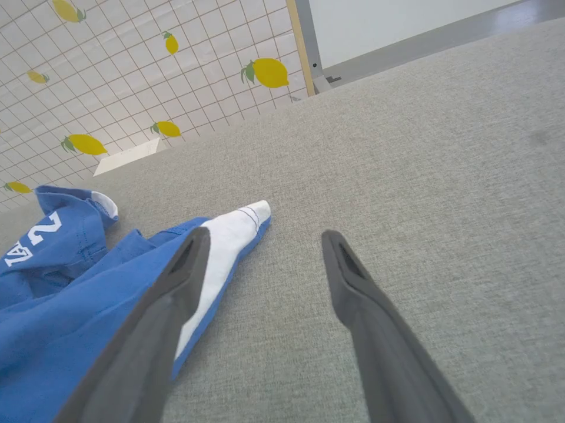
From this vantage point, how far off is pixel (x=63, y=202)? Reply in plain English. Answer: The camera sees pixel (x=63, y=202) at a depth of 23.2cm.
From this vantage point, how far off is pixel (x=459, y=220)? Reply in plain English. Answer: The camera sees pixel (x=459, y=220) at a depth of 16.8cm.
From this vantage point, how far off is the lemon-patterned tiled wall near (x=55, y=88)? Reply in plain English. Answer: The camera sees the lemon-patterned tiled wall near (x=55, y=88) at a depth of 68.3cm.
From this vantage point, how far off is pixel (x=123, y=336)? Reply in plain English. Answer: The camera sees pixel (x=123, y=336) at a depth of 6.2cm.
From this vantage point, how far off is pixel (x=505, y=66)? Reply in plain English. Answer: The camera sees pixel (x=505, y=66) at a depth of 25.3cm.
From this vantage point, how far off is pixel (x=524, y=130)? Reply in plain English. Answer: The camera sees pixel (x=524, y=130) at a depth of 19.9cm.
